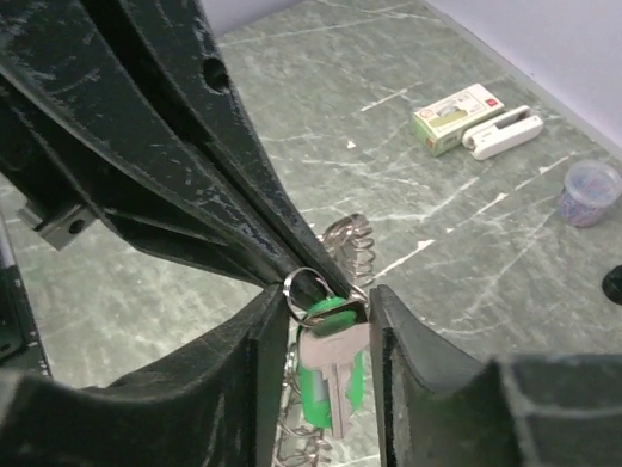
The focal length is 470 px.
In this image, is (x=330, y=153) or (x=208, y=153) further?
(x=330, y=153)

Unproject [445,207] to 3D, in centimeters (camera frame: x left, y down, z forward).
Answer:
(-16.6, -3.2, 56.8)

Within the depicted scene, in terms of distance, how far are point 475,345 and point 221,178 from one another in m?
0.42

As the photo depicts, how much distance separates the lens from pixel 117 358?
0.51 metres

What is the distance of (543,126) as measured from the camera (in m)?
0.62

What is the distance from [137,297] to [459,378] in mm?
528

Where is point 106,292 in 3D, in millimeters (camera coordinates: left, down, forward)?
(234, 67, 558)

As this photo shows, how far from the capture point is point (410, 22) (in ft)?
2.50

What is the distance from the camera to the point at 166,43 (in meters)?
0.12

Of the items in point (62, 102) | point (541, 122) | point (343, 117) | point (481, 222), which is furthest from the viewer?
point (343, 117)

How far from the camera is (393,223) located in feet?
1.85

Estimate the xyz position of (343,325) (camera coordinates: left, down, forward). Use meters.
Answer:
(-0.010, 0.029, 0.149)

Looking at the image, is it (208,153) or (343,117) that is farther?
(343,117)

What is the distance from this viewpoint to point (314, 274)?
149 mm

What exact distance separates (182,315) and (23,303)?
0.19 metres

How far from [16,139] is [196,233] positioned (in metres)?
0.05

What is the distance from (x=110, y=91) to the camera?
11.1 centimetres

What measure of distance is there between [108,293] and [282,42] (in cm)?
47.0

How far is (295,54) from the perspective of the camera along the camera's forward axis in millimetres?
745

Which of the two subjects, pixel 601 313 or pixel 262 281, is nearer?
pixel 262 281

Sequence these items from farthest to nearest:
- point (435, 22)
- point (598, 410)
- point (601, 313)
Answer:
point (435, 22)
point (601, 313)
point (598, 410)

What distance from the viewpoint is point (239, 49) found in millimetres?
765

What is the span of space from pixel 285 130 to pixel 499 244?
1.067ft
